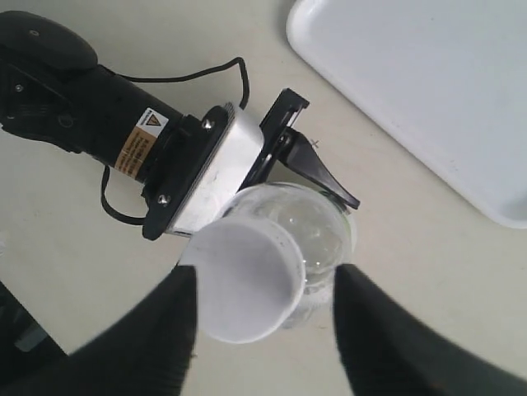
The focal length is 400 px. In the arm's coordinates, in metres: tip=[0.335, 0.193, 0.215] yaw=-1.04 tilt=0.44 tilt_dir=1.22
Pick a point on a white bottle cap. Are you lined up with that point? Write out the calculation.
White bottle cap: pixel (246, 280)
Where the gripper would land: (270, 294)
Gap right in the picture ≈ -0.007 m
Gap up in the picture ≈ 0.003 m
Picture right, in the arm's axes = (cos(yaw), sin(yaw)) = (cos(-1.04), sin(-1.04)) = (0.506, -0.862)
Picture up, in the arm's axes = (-sin(yaw), cos(yaw)) = (0.862, 0.506)
Move = gap right * picture right + gap up * picture up = -0.007 * (0.506, -0.862) + 0.003 * (0.862, 0.506) = (-0.001, 0.008) m
Target = tip + move = (0.335, 0.193) + (-0.001, 0.008) = (0.334, 0.201) m
Distance to move = sqrt((-0.001)^2 + 0.008^2) = 0.008 m
Lined up (within 0.02 m)? 0.008 < 0.02, so yes
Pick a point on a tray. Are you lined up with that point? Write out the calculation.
Tray: pixel (429, 91)
Where the gripper would land: (270, 294)
Gap right in the picture ≈ 0.069 m
Gap up in the picture ≈ 0.106 m
Picture right, in the arm's axes = (cos(yaw), sin(yaw)) = (cos(-1.04), sin(-1.04)) = (0.506, -0.862)
Picture up, in the arm's axes = (-sin(yaw), cos(yaw)) = (0.862, 0.506)
Move = gap right * picture right + gap up * picture up = 0.069 * (0.506, -0.862) + 0.106 * (0.862, 0.506) = (0.126, -0.006) m
Target = tip + move = (0.335, 0.193) + (0.126, -0.006) = (0.461, 0.187) m
Distance to move = sqrt(0.126^2 + (-0.006)^2) = 0.126 m
Lined up (within 0.02 m)? 0.126 >= 0.02, so no
